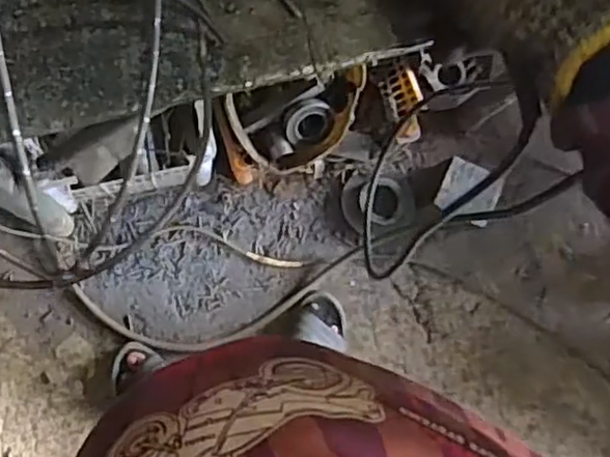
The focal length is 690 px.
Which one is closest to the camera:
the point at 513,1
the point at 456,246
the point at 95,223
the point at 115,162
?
the point at 513,1

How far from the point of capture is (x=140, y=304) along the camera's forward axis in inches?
50.37

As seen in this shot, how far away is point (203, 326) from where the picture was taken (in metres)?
1.292

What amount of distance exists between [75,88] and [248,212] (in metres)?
0.898

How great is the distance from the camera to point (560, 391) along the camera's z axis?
138.4cm

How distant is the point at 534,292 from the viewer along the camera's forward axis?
4.522ft

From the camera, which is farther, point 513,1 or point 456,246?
point 456,246

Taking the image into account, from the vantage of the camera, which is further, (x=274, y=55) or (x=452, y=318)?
(x=452, y=318)

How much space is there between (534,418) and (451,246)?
32.3cm

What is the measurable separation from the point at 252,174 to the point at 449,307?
1.437 feet

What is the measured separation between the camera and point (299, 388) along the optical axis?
342 mm

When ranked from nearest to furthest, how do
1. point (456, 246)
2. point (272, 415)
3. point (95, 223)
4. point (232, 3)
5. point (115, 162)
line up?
point (272, 415) < point (232, 3) < point (115, 162) < point (95, 223) < point (456, 246)

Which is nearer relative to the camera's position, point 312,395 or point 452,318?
point 312,395

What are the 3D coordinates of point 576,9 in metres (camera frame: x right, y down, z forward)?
(0.130, -0.109, 0.354)

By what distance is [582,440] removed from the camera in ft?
4.542

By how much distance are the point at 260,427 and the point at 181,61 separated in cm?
24.0

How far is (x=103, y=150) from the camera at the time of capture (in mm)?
1114

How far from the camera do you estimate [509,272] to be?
4.533 feet

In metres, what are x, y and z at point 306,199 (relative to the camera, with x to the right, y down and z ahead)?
(-0.003, -0.059, 1.339)

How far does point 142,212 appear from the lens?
4.196 feet

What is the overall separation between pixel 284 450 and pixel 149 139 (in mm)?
905

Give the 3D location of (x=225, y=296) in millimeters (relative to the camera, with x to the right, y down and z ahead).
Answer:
(-154, 126, 1306)

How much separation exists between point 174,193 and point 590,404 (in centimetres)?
83.3
